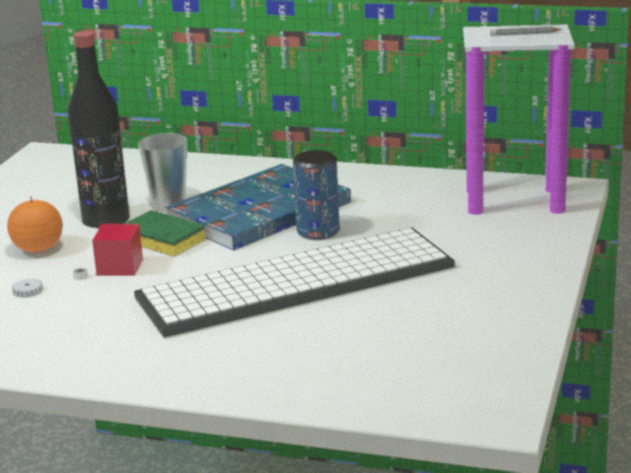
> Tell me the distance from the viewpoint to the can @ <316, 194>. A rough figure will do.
The depth of the can @ <316, 194> is 200 cm.
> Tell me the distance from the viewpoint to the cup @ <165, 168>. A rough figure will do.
The depth of the cup @ <165, 168> is 212 cm.
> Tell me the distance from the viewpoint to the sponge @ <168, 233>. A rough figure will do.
The depth of the sponge @ <168, 233> is 203 cm.
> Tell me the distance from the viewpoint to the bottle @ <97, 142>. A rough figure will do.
The depth of the bottle @ <97, 142> is 206 cm.
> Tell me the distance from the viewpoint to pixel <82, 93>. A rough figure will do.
The depth of pixel <82, 93> is 204 cm.
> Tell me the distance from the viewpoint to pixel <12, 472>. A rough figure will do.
The depth of pixel <12, 472> is 276 cm.
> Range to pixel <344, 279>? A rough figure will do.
In this image, the depth of pixel <344, 279> is roughly 188 cm.
